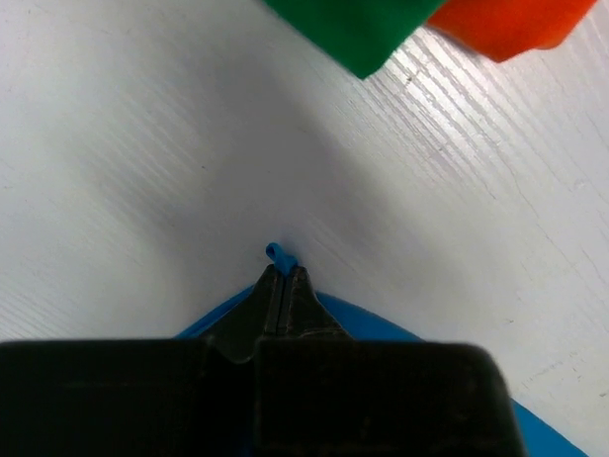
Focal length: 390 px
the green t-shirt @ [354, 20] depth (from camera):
10 centimetres
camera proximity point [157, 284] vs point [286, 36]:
Point [286, 36]
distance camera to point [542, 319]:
16 centimetres
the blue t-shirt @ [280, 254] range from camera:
15 centimetres
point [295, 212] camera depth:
14 centimetres
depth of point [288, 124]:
13 centimetres
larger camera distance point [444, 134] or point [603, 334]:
Point [603, 334]
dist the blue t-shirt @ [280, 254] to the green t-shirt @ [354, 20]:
8 centimetres
